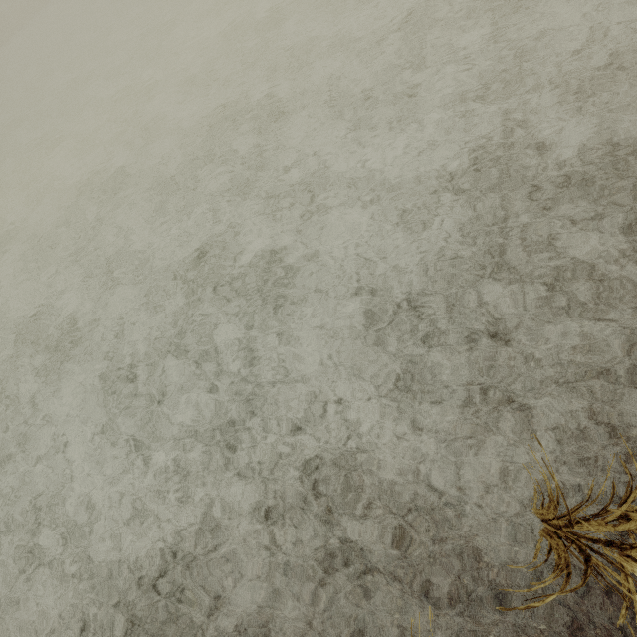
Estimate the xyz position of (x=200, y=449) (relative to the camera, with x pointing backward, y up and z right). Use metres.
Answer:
(-4.68, -1.92, -1.73)

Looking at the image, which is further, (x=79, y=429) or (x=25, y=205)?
(x=25, y=205)

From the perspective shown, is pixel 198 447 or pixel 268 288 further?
pixel 268 288

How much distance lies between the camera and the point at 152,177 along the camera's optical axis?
8969mm

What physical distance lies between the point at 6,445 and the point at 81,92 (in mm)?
18427

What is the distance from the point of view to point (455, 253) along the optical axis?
4.44m

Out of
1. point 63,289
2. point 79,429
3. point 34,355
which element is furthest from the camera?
point 63,289

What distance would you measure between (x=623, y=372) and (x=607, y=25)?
18.8ft

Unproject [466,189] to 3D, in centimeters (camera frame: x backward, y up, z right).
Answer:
(-480, 194, 223)

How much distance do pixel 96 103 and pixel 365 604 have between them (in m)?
19.9

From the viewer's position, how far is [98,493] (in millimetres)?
5043

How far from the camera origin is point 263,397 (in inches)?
183

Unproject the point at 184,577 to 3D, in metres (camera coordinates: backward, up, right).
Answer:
(-3.98, -3.24, -1.67)

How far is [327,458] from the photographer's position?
3939 millimetres

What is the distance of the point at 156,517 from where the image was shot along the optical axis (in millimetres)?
4492

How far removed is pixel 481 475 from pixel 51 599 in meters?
6.14

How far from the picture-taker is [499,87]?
539 cm

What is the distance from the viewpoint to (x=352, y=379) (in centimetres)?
424

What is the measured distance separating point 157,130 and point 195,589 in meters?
11.9

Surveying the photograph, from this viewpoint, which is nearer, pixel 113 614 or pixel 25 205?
pixel 113 614

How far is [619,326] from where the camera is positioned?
337 centimetres

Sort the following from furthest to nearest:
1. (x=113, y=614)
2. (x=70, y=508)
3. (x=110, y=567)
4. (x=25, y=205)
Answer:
1. (x=25, y=205)
2. (x=70, y=508)
3. (x=110, y=567)
4. (x=113, y=614)

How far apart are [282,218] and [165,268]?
2.84 meters
